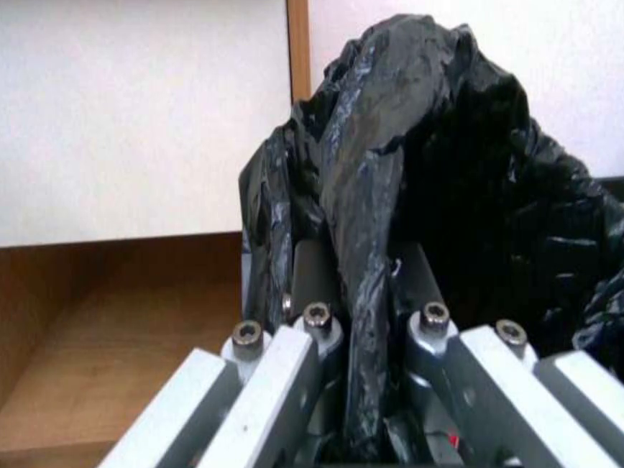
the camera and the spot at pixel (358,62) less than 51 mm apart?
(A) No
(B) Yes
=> A
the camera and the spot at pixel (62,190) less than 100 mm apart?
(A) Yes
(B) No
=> B
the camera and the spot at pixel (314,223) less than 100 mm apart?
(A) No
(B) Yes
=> A
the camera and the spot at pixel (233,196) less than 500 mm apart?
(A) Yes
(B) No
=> A
